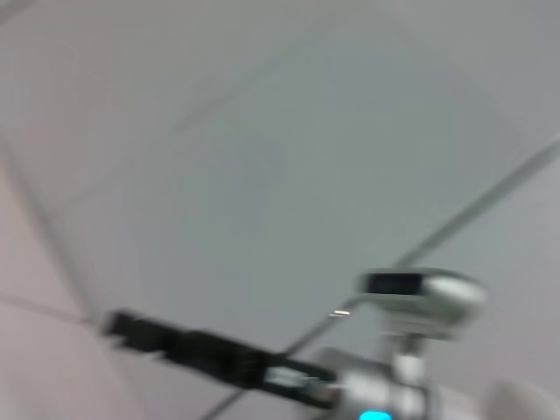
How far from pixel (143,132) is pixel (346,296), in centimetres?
roughly 39.5 cm
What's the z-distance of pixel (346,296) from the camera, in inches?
roughly 28.3 in
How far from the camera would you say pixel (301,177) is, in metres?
roughly 0.775 m
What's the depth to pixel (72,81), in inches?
roughly 34.2 in
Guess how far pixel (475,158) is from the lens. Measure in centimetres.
roughly 75.9 cm
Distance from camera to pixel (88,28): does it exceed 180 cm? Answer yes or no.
no
